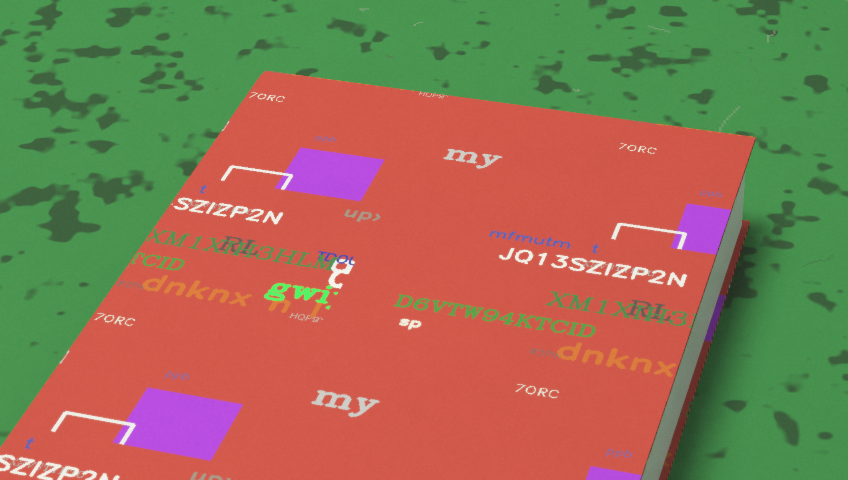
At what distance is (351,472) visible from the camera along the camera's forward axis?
0.406 metres

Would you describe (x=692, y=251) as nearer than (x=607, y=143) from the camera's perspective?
Yes

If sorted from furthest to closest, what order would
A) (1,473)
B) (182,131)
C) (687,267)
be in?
1. (182,131)
2. (687,267)
3. (1,473)

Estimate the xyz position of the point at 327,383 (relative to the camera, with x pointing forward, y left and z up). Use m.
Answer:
(0.428, 0.019, -0.028)

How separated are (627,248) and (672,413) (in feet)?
0.128

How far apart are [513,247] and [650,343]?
0.140ft

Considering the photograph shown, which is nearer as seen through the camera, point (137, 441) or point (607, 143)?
point (137, 441)

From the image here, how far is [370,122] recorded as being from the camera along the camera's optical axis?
505mm

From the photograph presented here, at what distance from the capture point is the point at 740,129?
0.542 meters

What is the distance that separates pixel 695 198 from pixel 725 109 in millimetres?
79

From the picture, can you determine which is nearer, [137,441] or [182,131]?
[137,441]

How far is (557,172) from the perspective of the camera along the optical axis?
1.594ft

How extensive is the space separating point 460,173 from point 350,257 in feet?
0.127

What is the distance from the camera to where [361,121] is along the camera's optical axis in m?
0.505

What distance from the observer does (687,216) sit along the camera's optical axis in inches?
18.52

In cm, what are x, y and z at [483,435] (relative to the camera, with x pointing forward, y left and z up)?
(41.4, -1.1, -3.7)

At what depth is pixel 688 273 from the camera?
454 millimetres

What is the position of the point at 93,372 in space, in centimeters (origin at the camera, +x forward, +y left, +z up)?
(43.3, 6.5, -2.6)

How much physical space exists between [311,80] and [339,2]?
8.4cm

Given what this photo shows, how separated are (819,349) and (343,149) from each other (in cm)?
11.4

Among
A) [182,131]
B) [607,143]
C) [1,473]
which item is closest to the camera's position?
[1,473]

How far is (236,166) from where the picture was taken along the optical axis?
491 mm

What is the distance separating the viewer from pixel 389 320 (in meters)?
0.444
